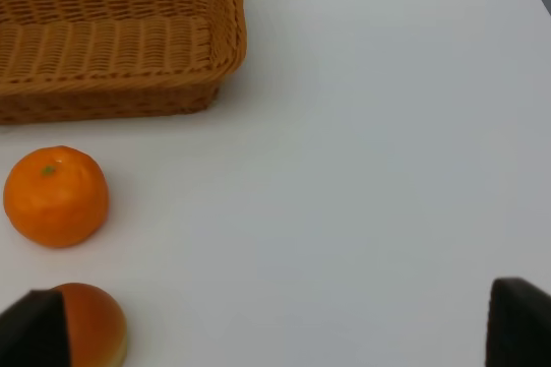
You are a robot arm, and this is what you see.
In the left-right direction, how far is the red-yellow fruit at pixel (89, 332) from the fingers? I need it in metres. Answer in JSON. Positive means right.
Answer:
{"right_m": -0.099}
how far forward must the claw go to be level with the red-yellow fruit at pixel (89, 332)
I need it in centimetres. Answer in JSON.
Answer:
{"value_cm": 19.0}
